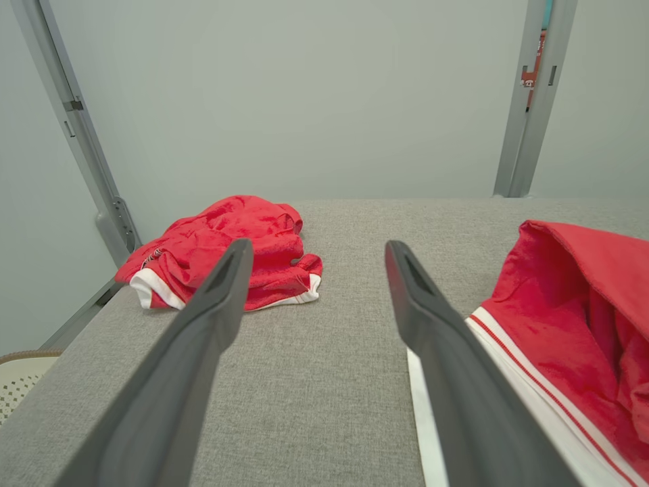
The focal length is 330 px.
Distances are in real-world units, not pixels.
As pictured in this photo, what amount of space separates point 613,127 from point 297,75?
631 mm

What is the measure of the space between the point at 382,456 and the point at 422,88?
25.39 inches

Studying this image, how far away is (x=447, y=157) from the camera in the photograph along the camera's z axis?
2.338 ft

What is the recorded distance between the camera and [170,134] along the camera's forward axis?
2.481 feet

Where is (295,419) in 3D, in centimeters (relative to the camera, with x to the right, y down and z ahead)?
(-1.9, 11.1, 20.8)

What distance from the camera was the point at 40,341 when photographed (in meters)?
0.604

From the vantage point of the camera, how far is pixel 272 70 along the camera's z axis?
0.659m

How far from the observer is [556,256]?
245 millimetres

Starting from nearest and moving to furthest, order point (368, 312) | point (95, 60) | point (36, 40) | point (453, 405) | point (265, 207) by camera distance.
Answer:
point (453, 405)
point (368, 312)
point (265, 207)
point (36, 40)
point (95, 60)

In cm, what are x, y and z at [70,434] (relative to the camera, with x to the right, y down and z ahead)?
(-17.1, 13.0, 20.8)

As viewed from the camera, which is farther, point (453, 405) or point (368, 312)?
point (368, 312)

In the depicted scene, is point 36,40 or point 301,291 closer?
point 301,291

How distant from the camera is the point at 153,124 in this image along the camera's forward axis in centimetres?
74.8

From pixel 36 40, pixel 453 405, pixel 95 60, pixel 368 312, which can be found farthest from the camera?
pixel 95 60

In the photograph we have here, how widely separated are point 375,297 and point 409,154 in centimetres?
51.0

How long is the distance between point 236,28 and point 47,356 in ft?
2.295

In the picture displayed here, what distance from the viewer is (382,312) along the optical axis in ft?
0.898

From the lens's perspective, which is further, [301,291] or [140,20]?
[140,20]

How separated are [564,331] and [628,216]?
26.7 centimetres

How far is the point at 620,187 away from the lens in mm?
703

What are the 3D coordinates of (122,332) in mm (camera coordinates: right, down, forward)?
(-183, 81, 286)

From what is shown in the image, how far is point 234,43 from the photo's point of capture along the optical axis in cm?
63.9

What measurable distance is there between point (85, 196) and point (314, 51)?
23.72 inches
